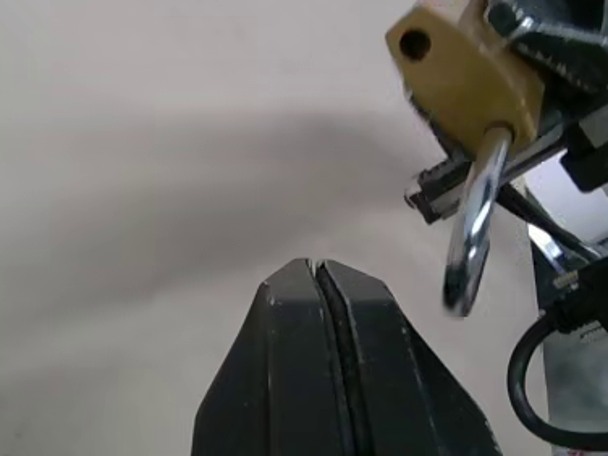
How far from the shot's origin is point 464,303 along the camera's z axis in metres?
0.084

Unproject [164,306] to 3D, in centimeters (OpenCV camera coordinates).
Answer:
(-4.3, 2.4, 19.2)

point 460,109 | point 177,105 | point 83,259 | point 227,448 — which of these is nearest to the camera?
point 227,448

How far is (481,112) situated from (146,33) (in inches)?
8.12

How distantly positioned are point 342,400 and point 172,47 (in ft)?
0.779

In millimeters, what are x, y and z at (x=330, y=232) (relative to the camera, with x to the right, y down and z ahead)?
(11, 2, 284)

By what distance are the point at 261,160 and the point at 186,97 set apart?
0.133 feet

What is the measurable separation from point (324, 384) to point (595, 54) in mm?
71

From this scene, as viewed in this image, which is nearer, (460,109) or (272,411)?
(272,411)

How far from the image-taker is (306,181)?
11.41 inches

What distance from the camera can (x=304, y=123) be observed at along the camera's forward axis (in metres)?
0.319

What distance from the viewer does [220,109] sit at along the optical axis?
0.273 meters

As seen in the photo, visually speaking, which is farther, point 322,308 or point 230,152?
point 230,152

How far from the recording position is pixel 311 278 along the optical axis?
87 mm

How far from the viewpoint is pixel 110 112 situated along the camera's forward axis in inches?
8.77

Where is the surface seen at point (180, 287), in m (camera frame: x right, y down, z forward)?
(-0.039, 0.019, 0.201)

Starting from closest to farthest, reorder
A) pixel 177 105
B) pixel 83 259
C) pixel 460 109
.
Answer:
pixel 460 109 → pixel 83 259 → pixel 177 105

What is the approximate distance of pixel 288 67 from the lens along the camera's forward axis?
1.122 feet

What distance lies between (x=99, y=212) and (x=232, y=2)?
7.49 inches

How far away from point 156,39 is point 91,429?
17.4 cm

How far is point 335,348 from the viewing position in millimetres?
72

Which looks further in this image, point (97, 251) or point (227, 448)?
point (97, 251)

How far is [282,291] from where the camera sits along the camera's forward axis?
0.081 m
